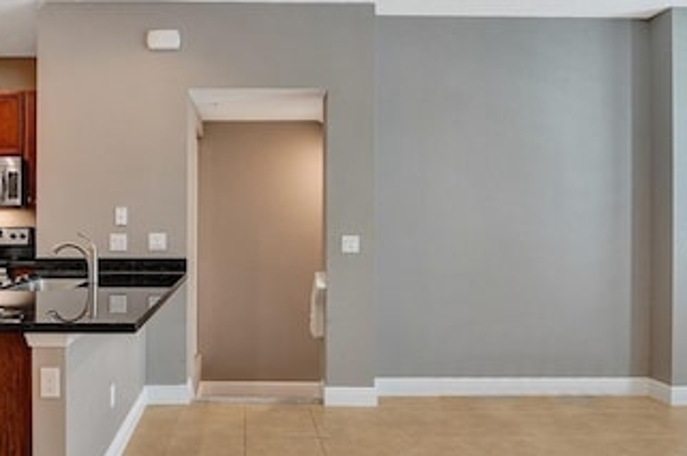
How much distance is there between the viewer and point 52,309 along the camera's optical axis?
2.38 meters

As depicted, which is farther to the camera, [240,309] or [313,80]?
[240,309]

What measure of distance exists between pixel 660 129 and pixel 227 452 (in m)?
3.83

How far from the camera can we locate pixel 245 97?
4.52 metres

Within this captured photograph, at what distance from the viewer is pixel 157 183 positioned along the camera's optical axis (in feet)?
13.7

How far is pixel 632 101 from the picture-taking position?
16.4ft

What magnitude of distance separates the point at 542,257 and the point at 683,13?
1.98 meters

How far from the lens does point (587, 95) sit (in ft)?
16.2

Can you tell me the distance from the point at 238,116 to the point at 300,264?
1.63m

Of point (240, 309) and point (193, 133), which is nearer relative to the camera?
point (193, 133)

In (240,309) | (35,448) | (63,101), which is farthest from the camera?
(240,309)

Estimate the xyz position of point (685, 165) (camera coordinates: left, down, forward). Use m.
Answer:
(-2.37, -0.45, 4.82)

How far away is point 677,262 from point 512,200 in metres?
1.17

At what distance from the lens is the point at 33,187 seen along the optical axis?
17.0ft

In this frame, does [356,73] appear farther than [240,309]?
No

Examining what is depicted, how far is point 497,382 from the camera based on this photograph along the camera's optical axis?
191 inches

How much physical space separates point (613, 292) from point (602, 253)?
0.98 ft

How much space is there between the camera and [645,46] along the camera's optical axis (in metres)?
5.02

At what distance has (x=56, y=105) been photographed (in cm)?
405

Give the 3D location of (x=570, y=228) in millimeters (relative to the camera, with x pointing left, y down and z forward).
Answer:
(-1648, -6, 4951)

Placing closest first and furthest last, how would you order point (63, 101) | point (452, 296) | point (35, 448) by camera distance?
point (35, 448) → point (63, 101) → point (452, 296)

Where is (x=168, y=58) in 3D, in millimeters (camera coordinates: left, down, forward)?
(1250, -1196, 4186)

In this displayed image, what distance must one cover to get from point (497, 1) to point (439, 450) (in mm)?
2997
